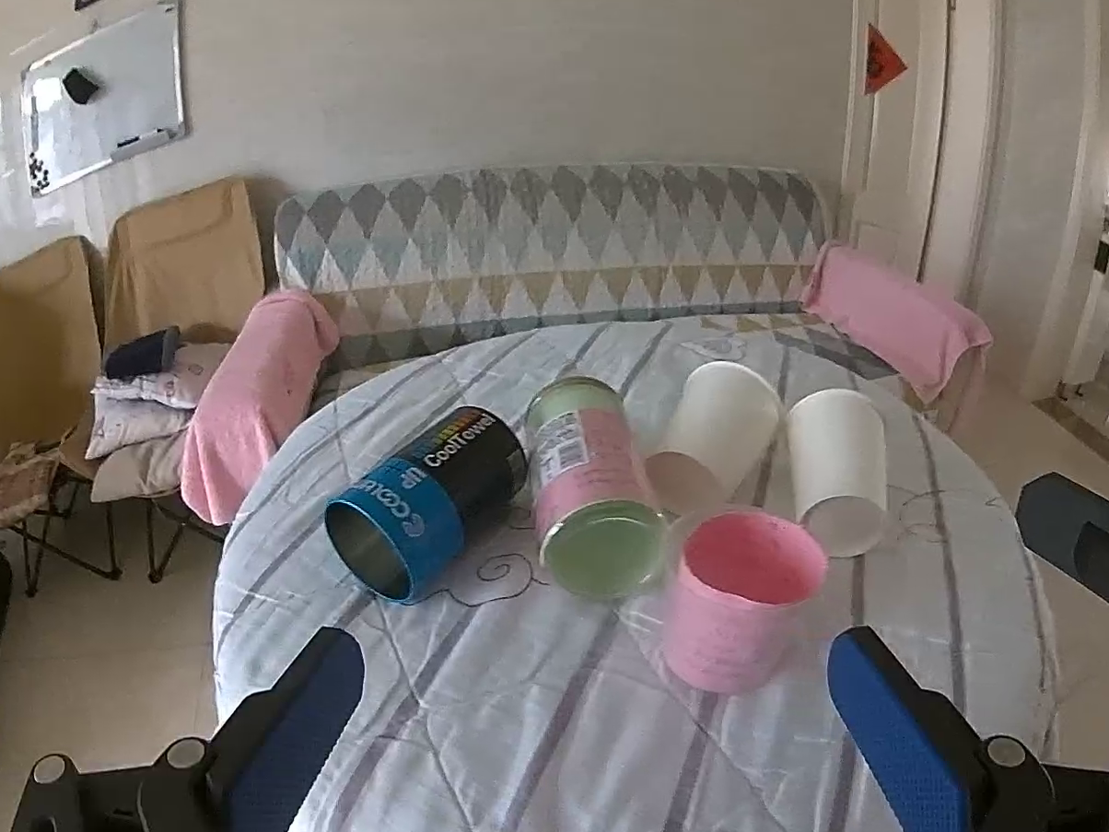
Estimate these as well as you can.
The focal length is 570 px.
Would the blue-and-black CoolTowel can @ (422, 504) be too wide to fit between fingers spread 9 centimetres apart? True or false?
false
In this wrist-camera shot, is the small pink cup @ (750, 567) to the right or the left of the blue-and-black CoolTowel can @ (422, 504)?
right
